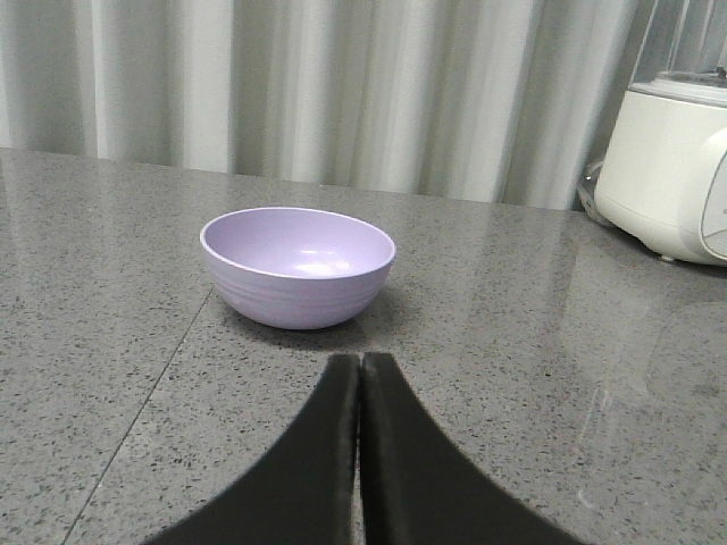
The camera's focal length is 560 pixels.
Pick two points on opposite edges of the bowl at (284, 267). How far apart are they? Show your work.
Physical size ≈ 11.5 cm
Endpoints: (208, 267), (389, 267)
Apparent size = 389 - 208 = 181 px
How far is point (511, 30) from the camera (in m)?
0.705
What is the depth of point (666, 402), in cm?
36.0
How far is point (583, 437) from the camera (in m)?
0.317
